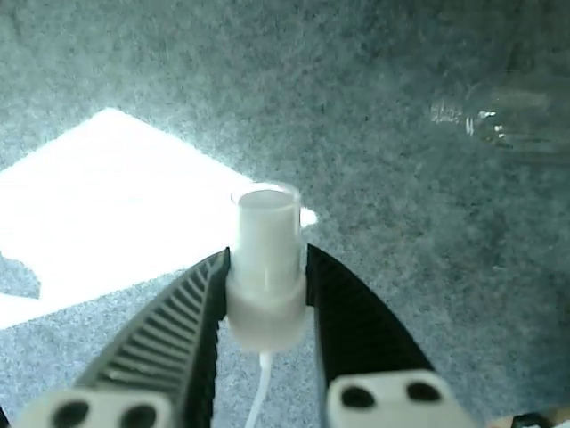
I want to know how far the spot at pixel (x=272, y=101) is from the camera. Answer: 27.3 centimeters
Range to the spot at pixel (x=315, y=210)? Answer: 27.8 centimeters
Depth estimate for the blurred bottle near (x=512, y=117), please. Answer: 23.7 centimeters
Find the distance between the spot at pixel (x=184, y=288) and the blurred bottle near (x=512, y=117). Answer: 21.9 centimeters
